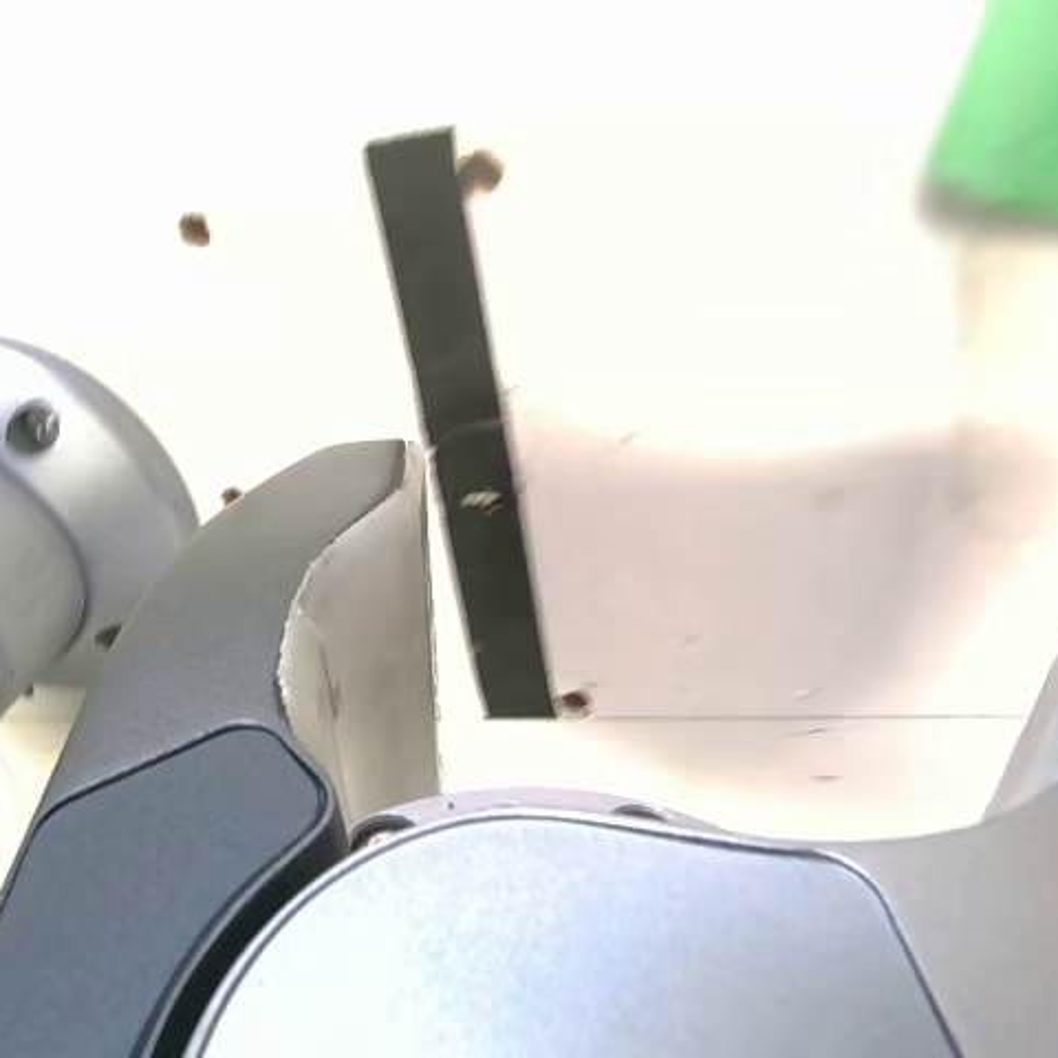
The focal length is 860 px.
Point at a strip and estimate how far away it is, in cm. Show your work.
Pixel: (459, 417)
Endpoints: (425, 435), (503, 421)
Apparent size = √((503 − 425)² + (435 − 421)²) = 79 px
True size ≈ 1.8 cm
Depth = focal length × true size ÷ apparent size = 860 × 1.8 ÷ 79 = 19.6 cm
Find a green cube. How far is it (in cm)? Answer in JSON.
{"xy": [1039, 111], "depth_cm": 14.6}
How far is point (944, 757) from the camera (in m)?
0.215
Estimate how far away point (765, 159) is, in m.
0.158
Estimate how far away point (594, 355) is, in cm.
18.3
